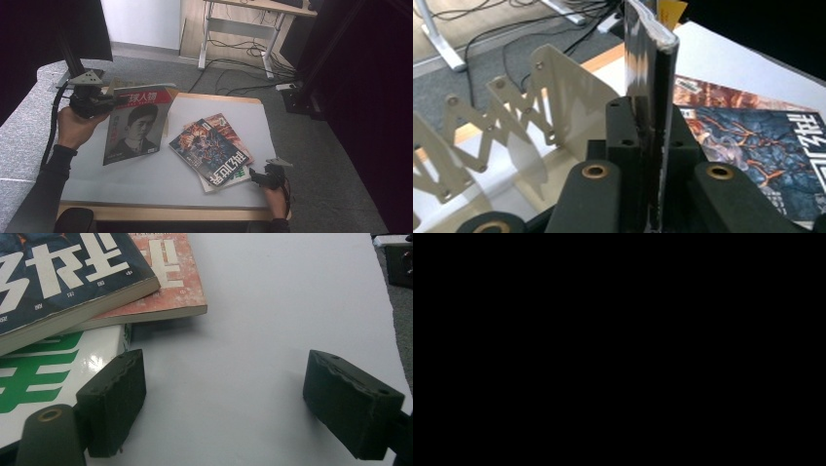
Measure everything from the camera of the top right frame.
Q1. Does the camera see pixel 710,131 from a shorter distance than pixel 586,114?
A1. no

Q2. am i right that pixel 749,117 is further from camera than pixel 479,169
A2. yes

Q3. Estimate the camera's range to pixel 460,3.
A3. 2.106 m from the camera.

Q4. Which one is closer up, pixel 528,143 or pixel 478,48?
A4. Pixel 528,143 is the nearer one.

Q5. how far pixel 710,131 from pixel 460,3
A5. 2.180 m or so.

